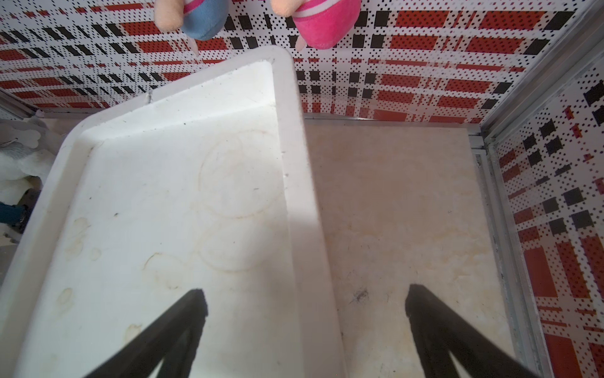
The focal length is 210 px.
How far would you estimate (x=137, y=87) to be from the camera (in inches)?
19.99

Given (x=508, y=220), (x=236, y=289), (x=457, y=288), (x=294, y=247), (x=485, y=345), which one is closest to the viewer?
(x=485, y=345)

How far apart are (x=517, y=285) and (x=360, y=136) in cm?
35.5

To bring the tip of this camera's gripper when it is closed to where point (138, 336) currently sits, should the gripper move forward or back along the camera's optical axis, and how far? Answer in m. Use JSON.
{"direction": "back", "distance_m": 0.028}

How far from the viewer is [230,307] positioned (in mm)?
126

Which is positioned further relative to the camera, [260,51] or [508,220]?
[508,220]

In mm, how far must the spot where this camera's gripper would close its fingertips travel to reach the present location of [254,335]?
46

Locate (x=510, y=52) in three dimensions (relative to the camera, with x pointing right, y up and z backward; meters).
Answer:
(0.319, 0.192, -0.326)

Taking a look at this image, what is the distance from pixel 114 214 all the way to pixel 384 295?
1.146 feet

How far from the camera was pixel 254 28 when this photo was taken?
1.206 feet

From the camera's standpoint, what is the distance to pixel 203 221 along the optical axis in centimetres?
14.6

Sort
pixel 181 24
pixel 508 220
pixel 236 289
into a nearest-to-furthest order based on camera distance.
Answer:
pixel 236 289 < pixel 181 24 < pixel 508 220

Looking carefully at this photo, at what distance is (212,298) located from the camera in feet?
0.42

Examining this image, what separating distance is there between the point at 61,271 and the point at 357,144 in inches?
17.32

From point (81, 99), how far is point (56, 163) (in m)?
0.59

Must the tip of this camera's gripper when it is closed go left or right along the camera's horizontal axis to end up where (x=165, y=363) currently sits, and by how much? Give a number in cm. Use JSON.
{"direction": "left", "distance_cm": 5.3}

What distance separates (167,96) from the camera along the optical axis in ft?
0.53

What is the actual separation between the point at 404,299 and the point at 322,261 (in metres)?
0.30

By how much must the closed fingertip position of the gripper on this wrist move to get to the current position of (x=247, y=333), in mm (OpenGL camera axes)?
(-33, -27, -25)

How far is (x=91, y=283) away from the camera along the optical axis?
0.14 metres

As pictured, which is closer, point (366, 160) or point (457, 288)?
point (457, 288)

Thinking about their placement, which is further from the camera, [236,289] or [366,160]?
[366,160]

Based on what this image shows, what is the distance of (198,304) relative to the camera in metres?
0.09

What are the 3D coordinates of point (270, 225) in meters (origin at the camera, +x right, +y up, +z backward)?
(-0.021, -0.023, -0.136)

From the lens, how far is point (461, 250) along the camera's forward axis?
1.134 ft

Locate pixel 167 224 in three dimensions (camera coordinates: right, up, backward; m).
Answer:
(-0.096, -0.025, -0.149)

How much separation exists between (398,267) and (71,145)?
41.9cm
